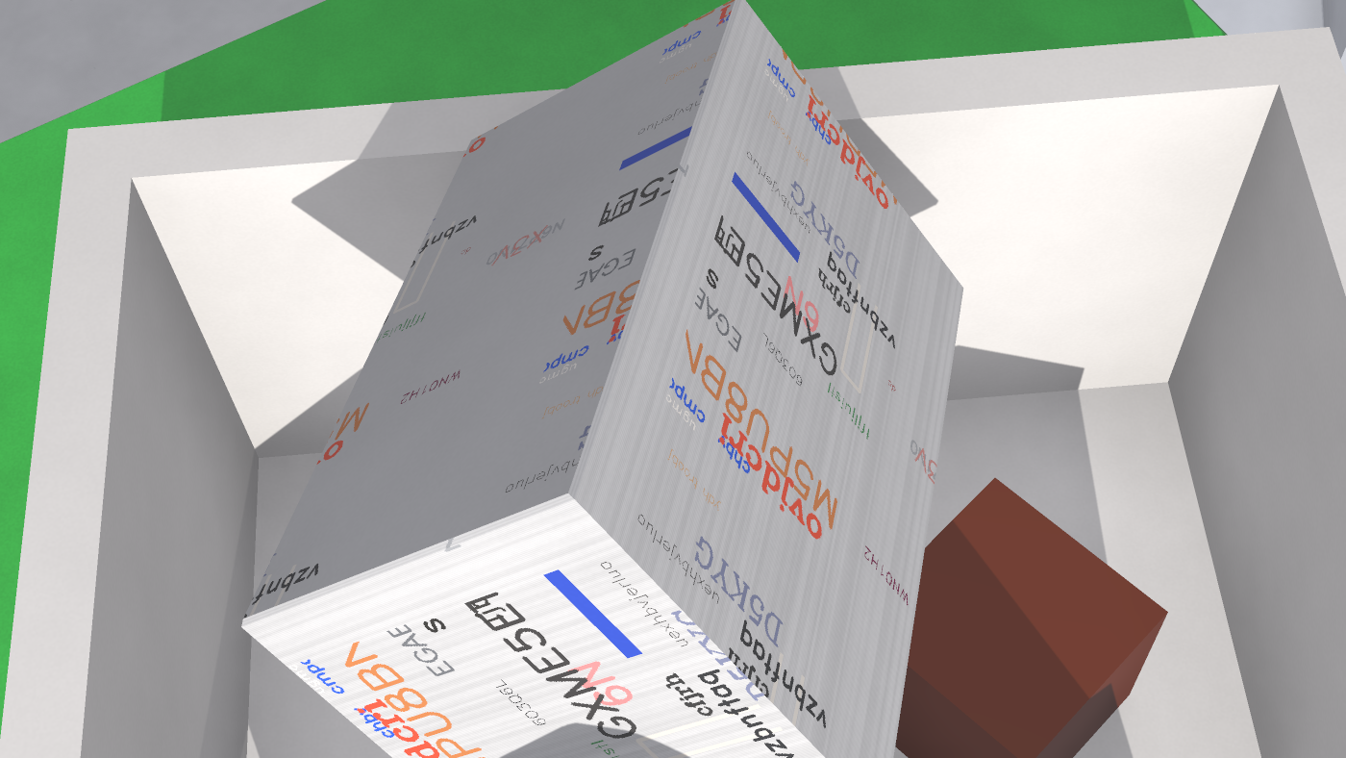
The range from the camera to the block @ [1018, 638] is 398 mm.
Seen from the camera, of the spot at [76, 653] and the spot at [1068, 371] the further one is the spot at [1068, 371].
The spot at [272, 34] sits 558 mm from the camera.
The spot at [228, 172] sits 381 mm from the camera.
